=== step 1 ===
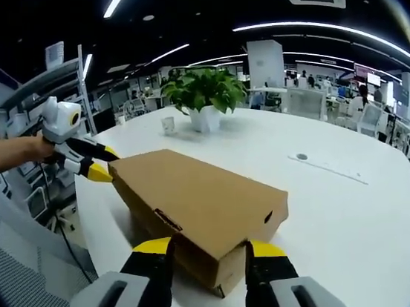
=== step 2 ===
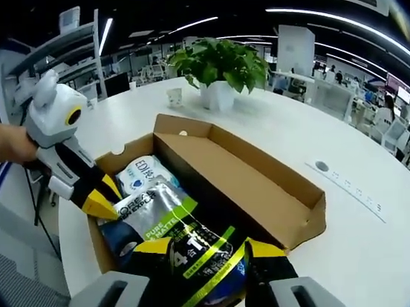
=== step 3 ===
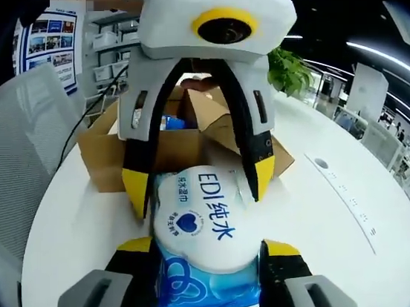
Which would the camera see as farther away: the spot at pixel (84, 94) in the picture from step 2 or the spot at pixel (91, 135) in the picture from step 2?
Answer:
the spot at pixel (84, 94) in the picture from step 2
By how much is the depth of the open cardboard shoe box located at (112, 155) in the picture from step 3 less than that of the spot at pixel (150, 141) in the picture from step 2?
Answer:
12.8 centimeters
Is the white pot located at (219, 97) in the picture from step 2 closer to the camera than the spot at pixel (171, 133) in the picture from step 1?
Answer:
yes
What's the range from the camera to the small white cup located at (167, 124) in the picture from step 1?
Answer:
77.3 centimeters
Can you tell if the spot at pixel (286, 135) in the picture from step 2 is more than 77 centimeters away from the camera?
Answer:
no
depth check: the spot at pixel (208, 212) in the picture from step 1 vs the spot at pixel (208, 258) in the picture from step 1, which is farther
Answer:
the spot at pixel (208, 212) in the picture from step 1
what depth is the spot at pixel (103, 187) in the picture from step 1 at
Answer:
43.1 centimeters
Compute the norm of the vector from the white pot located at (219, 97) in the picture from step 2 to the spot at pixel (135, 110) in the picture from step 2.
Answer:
43.9 centimeters
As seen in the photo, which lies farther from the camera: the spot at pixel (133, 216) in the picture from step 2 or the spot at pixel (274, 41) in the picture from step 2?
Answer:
the spot at pixel (274, 41) in the picture from step 2
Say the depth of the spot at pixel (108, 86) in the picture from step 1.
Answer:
541.8 centimeters
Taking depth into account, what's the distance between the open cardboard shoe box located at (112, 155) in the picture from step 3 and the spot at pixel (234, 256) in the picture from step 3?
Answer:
16.7 centimeters
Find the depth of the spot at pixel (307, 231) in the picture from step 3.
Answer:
16.4 centimeters
